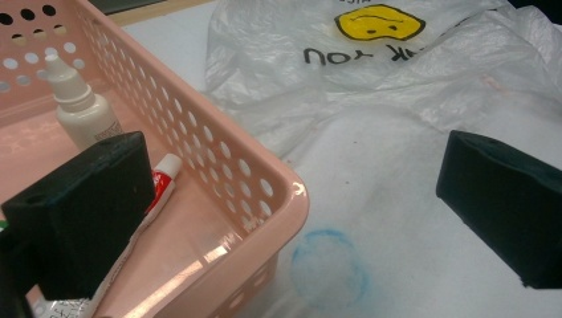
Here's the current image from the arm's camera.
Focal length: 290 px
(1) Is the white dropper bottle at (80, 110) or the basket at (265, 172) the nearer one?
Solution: The basket
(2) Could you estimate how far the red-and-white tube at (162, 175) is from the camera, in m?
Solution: 0.186 m
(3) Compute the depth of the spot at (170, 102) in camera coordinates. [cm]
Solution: 16.6 cm
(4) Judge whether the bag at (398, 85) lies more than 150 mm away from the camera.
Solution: Yep
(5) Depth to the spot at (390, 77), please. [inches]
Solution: 11.8 in
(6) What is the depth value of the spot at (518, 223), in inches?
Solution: 2.4 in
